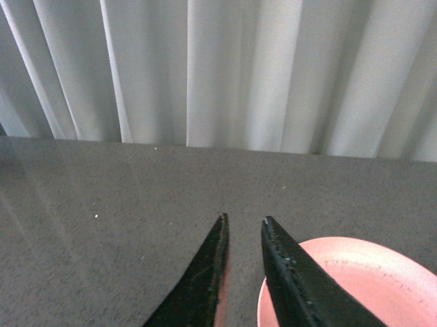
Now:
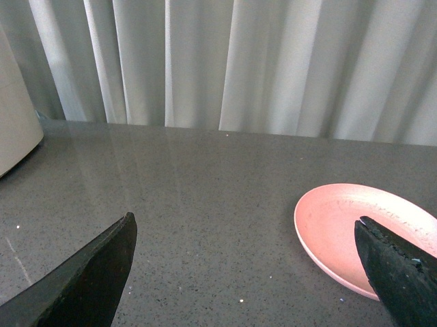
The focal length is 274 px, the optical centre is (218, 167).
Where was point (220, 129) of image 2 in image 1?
[188, 144]
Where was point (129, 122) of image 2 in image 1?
[79, 137]
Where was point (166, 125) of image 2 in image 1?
[123, 141]
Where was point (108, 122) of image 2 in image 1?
[56, 137]
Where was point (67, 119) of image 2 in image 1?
[8, 135]
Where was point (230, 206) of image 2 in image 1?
[178, 271]
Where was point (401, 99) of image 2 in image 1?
[413, 106]
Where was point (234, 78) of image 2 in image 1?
[198, 84]
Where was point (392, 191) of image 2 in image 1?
[402, 240]
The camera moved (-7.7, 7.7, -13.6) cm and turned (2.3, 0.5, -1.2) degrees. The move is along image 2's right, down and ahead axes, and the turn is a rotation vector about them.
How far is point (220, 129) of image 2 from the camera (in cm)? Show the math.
In image 1: (188, 144)
Lens distortion: small
Corrected for the turn = (188, 144) rotated by (-2.3, -0.5, 1.2) degrees = (186, 154)
Parallax in x = 186 - 220 = -34 px
Pixels from centre = 186 - 218 = -32 px
Depth = (focal length · move right - pixels from centre · move ahead) / parallax = (274 · (-7.7) - (-32) · (-13.6)) / (-34) = (-2109.8 - 435.2) / (-34) = -2545 / (-34) = 74.9 cm
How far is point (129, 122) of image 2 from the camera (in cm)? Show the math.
In image 1: (79, 137)
Lens distortion: small
Corrected for the turn = (79, 137) rotated by (-2.3, -0.5, 1.2) degrees = (77, 145)
Parallax in x = 77 - 129 = -52 px
Pixels from centre = 77 - 218 = -141 px
Depth = (focal length · move right - pixels from centre · move ahead) / parallax = (274 · (-7.7) - (-141) · (-13.6)) / (-52) = (-2109.8 - 1917.6) / (-52) = -4027.4 / (-52) = 77.5 cm
